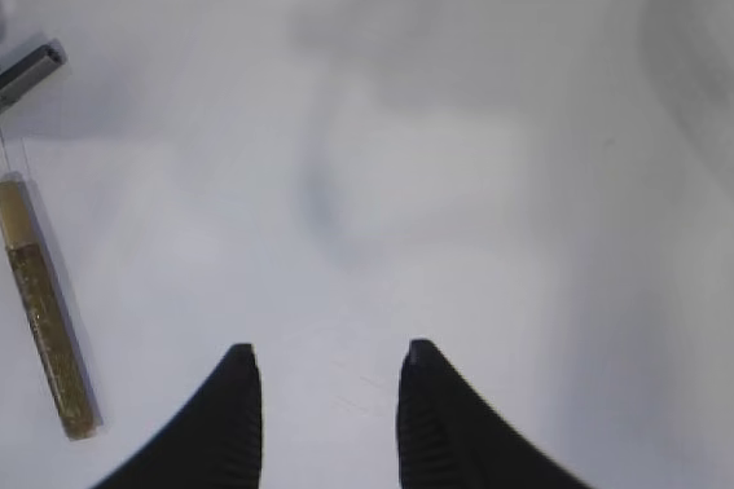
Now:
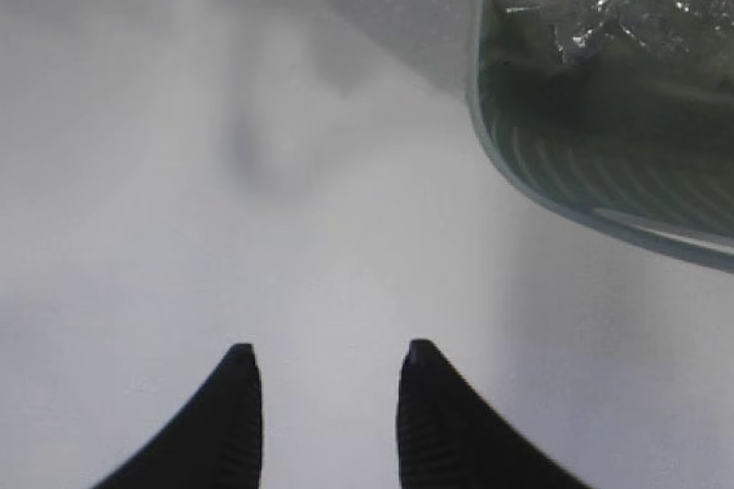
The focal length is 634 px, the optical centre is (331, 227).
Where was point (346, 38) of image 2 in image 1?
[666, 133]
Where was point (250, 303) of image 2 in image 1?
[494, 333]
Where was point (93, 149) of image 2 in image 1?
[404, 159]
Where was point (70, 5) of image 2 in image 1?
[433, 35]
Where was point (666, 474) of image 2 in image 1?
out of view
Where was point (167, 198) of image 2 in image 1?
[453, 220]
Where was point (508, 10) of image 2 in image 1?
out of view
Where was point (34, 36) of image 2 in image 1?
[391, 50]
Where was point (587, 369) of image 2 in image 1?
out of view
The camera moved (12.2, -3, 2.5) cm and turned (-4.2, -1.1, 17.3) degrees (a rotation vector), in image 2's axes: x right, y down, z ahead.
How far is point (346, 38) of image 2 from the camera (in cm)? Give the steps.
Match in image 1: (666, 133)
Lens distortion: small
Corrected for the turn = (666, 133) rotated by (4.2, 1.1, -17.3) degrees = (637, -16)
Disparity in x = 637 - 346 = 291 px
Pixels from centre = 637 - 331 = 306 px
Depth = (focal length * move right - pixels from centre * move ahead) / disparity = (634 * 12.2 - 306 * 2.5) / 291 = (7734.8 - 765) / 291 = 6969.8 / 291 = 24.0 cm
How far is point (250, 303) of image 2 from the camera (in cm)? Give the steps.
Match in image 1: (494, 333)
Lens distortion: small
Corrected for the turn = (494, 333) rotated by (4.2, 1.1, -17.3) degrees = (523, 232)
Disparity in x = 523 - 250 = 273 px
Pixels from centre = 523 - 331 = 192 px
Depth = (focal length * move right - pixels from centre * move ahead) / disparity = (634 * 12.2 - 192 * 2.5) / 273 = (7734.8 - 480) / 273 = 7254.8 / 273 = 26.6 cm
